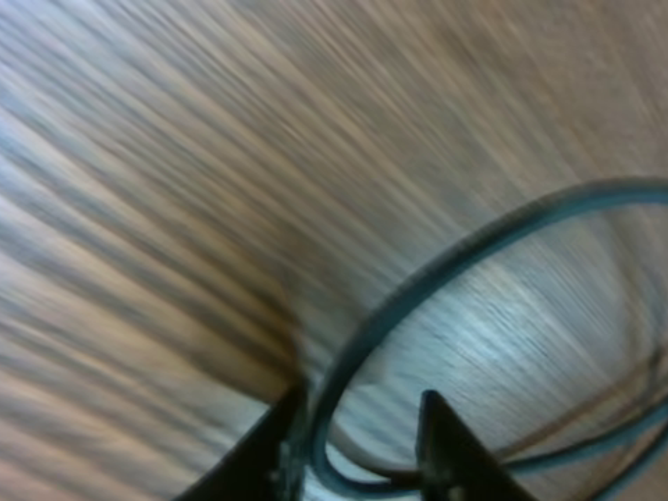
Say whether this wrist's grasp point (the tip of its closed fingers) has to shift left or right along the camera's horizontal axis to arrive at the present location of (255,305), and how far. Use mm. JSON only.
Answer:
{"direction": "left", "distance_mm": 22}

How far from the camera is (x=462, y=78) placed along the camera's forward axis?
8.5 cm

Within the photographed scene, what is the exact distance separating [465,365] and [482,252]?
0.030 m

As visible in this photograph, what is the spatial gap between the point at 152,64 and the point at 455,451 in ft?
0.244

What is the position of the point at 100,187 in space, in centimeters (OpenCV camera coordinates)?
(-3.8, -1.0, 7.6)

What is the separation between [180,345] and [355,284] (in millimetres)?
36

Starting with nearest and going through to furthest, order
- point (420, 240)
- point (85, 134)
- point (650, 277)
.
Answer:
point (85, 134) < point (420, 240) < point (650, 277)

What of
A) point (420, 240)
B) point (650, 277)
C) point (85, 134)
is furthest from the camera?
point (650, 277)

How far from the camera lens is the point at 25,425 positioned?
87 mm

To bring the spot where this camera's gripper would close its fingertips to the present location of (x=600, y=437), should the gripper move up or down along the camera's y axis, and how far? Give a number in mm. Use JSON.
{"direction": "down", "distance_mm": 25}

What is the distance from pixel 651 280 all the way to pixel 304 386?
0.322 feet

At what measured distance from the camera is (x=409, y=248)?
94 millimetres

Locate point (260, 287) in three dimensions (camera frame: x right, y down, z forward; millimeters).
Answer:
(-14, 7, 89)

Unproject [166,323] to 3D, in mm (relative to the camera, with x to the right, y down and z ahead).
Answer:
(-31, 14, 87)

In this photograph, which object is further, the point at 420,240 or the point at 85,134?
the point at 420,240

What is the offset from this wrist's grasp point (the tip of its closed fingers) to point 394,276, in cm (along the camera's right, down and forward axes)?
(0.6, -2.9, 0.1)

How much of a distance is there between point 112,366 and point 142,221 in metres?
0.029

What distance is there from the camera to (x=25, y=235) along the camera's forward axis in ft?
0.249

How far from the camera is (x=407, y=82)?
8.2 centimetres

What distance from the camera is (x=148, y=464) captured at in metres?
0.096

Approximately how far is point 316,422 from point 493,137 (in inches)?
2.89

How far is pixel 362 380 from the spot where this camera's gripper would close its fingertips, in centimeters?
0.9

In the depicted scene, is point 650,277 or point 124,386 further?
point 650,277

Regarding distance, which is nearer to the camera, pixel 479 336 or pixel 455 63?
pixel 455 63

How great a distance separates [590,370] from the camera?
123mm

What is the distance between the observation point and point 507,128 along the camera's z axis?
0.297 feet

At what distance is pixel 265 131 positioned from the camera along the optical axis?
7.9 cm
